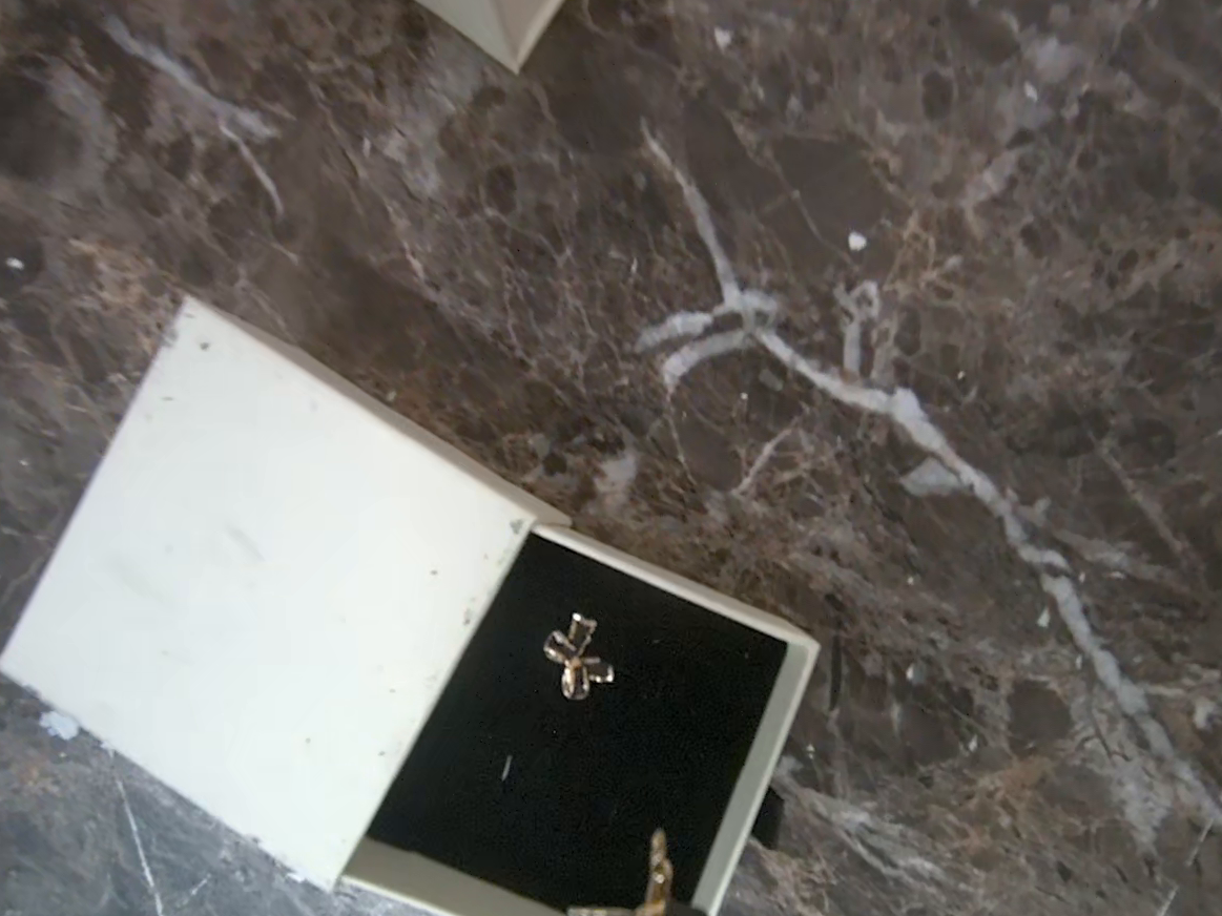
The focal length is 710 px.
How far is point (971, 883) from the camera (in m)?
0.172
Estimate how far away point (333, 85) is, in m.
0.170
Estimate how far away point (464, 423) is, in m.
0.171
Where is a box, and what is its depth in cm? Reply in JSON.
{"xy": [299, 605], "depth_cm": 13.5}
